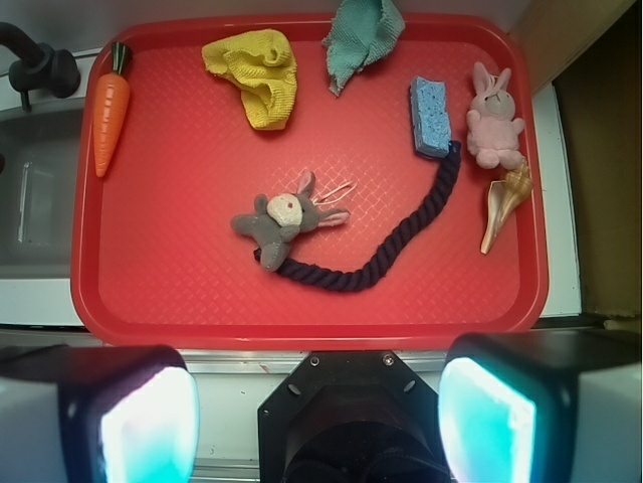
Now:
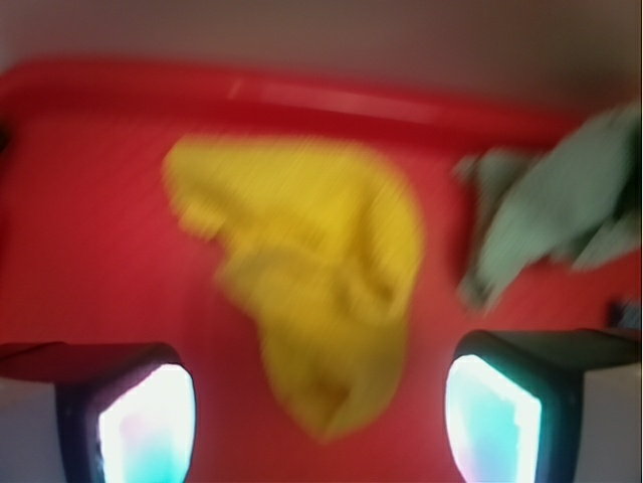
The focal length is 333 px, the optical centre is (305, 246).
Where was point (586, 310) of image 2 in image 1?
[387, 90]
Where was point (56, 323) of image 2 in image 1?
[145, 127]
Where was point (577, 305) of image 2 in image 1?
[381, 88]
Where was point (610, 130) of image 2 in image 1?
out of view
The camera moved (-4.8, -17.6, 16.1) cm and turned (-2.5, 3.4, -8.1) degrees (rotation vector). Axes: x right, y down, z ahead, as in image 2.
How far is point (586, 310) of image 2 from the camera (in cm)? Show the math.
In image 1: (387, 90)
Lens distortion: too large to triangulate
Depth by eye ≈ 14.0 cm
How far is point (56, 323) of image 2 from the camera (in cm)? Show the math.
In image 1: (145, 127)
Lens distortion: too large to triangulate
Depth by eye ≈ 12.7 cm
